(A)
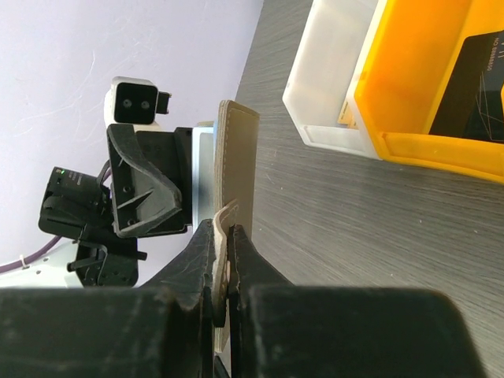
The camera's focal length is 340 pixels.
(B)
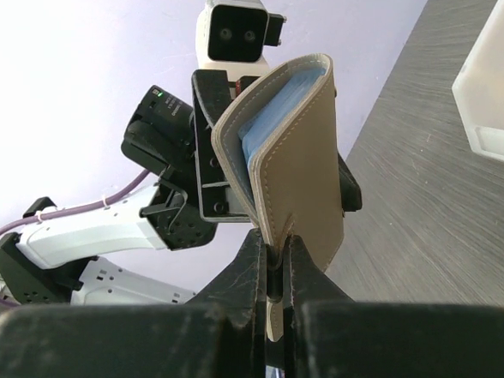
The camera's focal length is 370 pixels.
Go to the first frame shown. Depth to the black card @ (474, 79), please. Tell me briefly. 0.271 metres from the camera.
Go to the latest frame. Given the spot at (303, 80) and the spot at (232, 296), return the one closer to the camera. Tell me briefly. The closer one is the spot at (232, 296).
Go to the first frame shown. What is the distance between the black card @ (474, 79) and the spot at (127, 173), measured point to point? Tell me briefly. I get 0.287 metres.
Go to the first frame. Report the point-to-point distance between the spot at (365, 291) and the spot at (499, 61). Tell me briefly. Best guess: 0.297 metres.
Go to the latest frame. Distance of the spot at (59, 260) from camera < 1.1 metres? yes
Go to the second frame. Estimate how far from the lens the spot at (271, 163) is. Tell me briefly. Estimated at 0.114 metres.
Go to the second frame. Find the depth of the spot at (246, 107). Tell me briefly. Roughly 0.133 metres.
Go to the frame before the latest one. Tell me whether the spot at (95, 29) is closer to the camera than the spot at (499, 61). no
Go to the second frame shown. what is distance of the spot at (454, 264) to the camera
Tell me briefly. Approximately 0.328 metres.
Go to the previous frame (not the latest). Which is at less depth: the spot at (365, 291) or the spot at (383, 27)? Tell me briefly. That's the spot at (365, 291).
